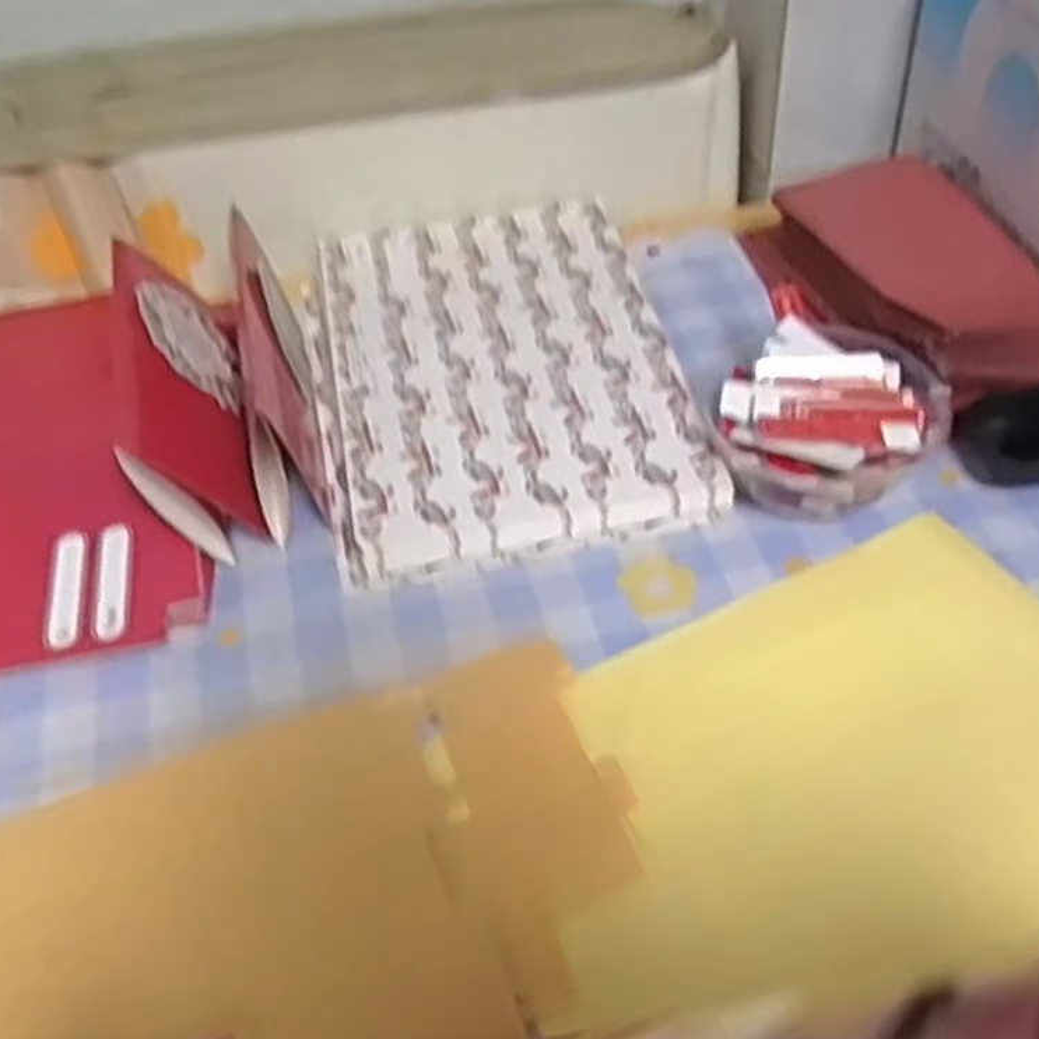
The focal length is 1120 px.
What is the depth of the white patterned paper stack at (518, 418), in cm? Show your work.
Edge pixels: (329, 511), (716, 437)
Physical size ~ 20.8 cm
Size in pixels = sqrt((716 - 329)**2 + (511 - 437)**2) = 394 px
Distance from the camera = focal length * physical size / size in pixels = 1120 * 20.8 / 394 = 59.1 cm
